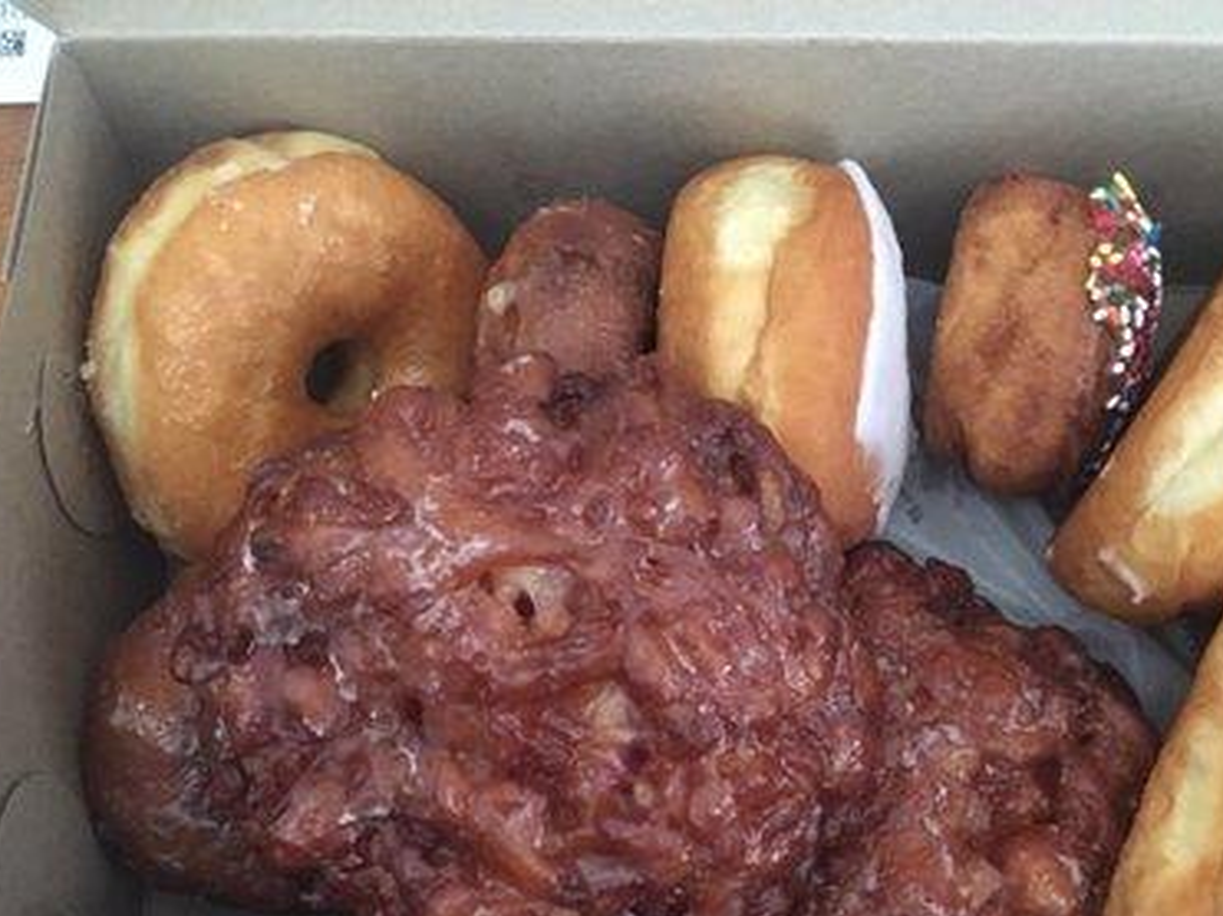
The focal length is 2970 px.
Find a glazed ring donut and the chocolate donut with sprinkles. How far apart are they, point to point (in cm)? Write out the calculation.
Glazed ring donut: at (268, 317), depth ≈ 61.5 cm
Chocolate donut with sprinkles: at (1043, 331), depth ≈ 61.7 cm
Offset across the image ≈ 16.1 cm
Depth offset = 61.7 − 61.5 = 0.2 cm
Total distance = √(offset across the image² + depth offset²) = √(16.1² + 0.2²) = 16.1 cm
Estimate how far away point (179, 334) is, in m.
0.61
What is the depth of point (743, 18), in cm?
61.2
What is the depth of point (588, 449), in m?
0.55
